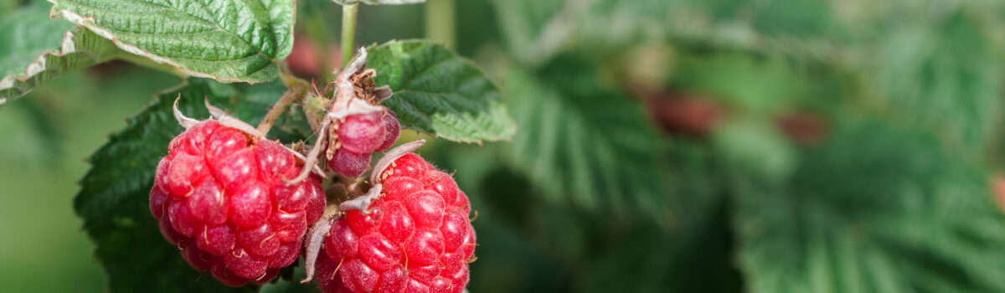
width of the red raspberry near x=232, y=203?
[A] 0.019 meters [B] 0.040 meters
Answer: A
